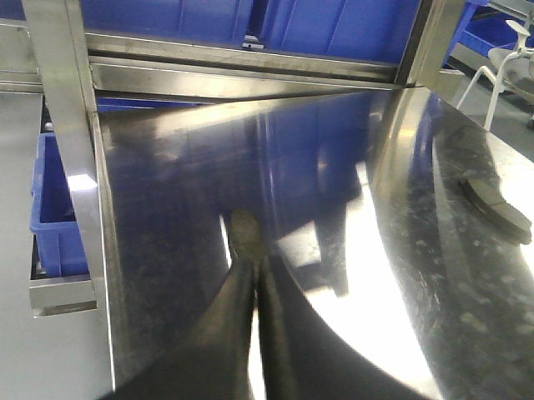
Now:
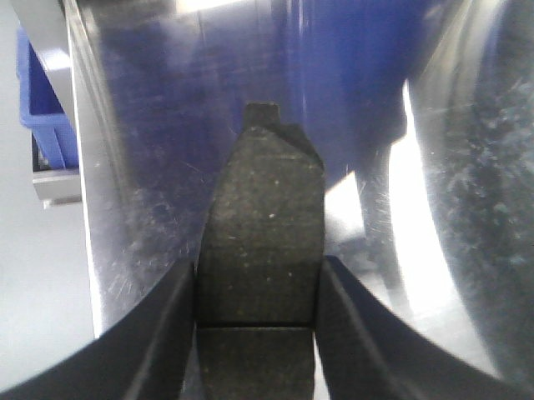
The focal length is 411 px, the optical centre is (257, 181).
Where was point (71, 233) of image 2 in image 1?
[53, 354]
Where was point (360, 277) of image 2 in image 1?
[315, 288]
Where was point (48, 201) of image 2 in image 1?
[39, 311]
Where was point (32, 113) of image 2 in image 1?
[41, 221]
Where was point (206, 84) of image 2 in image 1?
[198, 167]
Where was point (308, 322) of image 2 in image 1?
moved
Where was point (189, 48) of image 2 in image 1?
[185, 146]
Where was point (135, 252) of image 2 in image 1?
[142, 273]
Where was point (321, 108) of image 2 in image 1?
[284, 182]
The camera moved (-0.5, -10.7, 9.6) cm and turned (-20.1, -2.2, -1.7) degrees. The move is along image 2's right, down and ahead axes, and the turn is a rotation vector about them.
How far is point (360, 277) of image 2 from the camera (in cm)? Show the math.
In image 1: (315, 288)
Lens distortion: small
With the camera's turn undone = (315, 288) rotated by (20.1, 2.2, 1.7) degrees = (328, 143)
Parallax in y = 143 - 277 = -134 px
Pixels from centre = 143 - 181 = -38 px
Depth = (focal length * move down - pixels from centre * move ahead) / parallax = (411 * (-10.7) - (-38) * 9.6) / (-134) = (-4397.7 - (-364.8)) / (-134) = -4032.9 / (-134) = 30.1 cm
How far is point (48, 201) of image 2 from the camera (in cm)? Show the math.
In image 1: (39, 311)
Lens distortion: small
With the camera's turn undone = (39, 311) rotated by (20.1, 2.2, 1.7) degrees = (66, 156)
Parallax in y = 156 - 201 = -45 px
Pixels from centre = 156 - 181 = -25 px
Depth = (focal length * move down - pixels from centre * move ahead) / parallax = (411 * (-10.7) - (-25) * 9.6) / (-45) = (-4397.7 - (-240)) / (-45) = -4157.7 / (-45) = 92.4 cm
